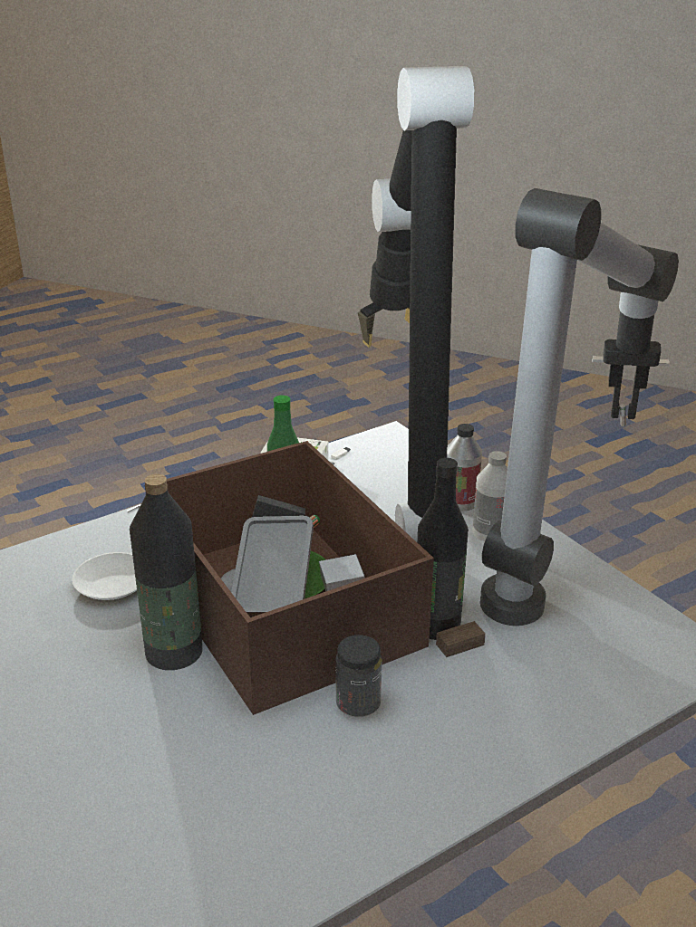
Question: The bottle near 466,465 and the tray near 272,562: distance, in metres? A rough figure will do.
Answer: 0.5 metres

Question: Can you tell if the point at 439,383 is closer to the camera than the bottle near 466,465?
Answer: Yes

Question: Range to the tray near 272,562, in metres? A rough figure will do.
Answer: 1.6 metres

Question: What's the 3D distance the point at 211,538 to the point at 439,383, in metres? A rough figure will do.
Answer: 0.5 metres

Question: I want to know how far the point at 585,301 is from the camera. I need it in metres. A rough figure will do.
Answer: 4.2 metres

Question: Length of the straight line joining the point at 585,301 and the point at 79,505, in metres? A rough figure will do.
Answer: 2.2 metres

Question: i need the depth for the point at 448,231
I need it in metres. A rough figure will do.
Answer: 1.5 metres

